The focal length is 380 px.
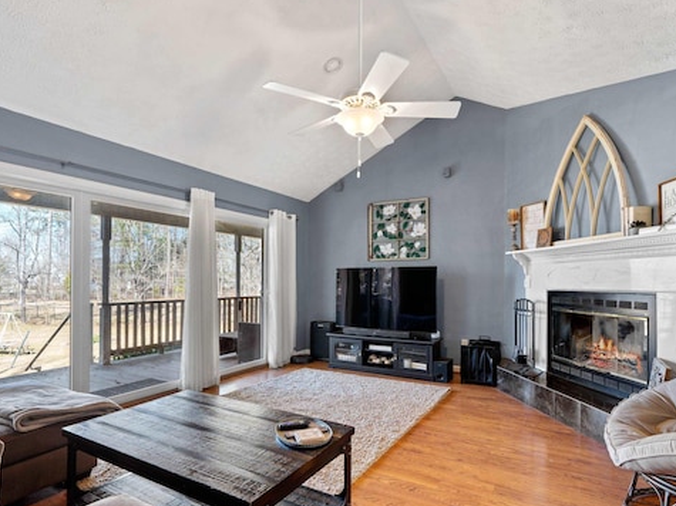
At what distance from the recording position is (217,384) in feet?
14.0

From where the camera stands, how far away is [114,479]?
212cm

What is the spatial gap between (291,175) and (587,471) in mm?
4262

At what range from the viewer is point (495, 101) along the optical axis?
4375 millimetres

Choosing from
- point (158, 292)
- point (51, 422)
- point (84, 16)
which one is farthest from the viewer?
point (158, 292)

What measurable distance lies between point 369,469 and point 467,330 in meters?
2.75

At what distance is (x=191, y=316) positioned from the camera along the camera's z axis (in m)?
3.99

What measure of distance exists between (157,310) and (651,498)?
168 inches

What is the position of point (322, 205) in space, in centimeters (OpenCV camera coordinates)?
(-22, -72, 589)

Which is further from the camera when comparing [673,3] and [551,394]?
[551,394]

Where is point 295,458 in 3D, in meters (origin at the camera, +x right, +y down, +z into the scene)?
(-0.17, 0.85, 1.57)

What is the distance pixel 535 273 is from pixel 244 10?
355 centimetres

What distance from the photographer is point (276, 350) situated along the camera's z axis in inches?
202

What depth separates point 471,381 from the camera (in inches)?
166

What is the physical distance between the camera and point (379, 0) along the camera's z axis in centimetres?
313

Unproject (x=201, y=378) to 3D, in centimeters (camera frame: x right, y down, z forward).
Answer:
(-142, 132, 406)

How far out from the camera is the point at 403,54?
3810 millimetres

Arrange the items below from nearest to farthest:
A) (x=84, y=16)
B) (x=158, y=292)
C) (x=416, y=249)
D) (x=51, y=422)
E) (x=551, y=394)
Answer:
(x=51, y=422)
(x=84, y=16)
(x=551, y=394)
(x=158, y=292)
(x=416, y=249)

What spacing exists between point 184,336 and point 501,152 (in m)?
4.13

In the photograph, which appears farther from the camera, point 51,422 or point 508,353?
point 508,353

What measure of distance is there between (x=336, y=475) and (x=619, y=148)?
3.35m

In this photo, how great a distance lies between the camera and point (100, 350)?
362cm
